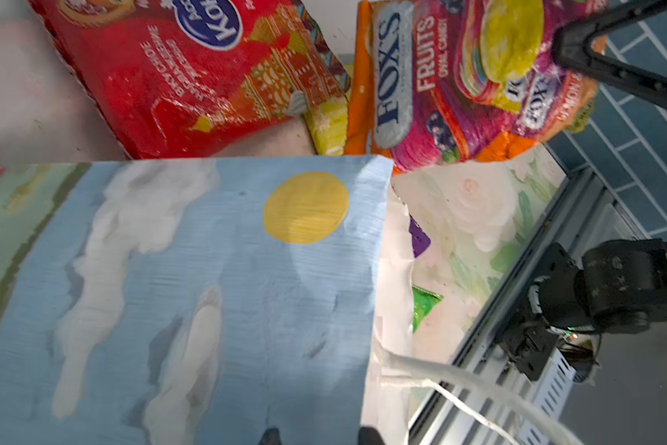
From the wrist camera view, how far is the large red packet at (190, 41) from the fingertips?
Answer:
About 12.5 in straight-line.
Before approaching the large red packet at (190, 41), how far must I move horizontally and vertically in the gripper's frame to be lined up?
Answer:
Go 4.3 in to the left and 2.6 in up.
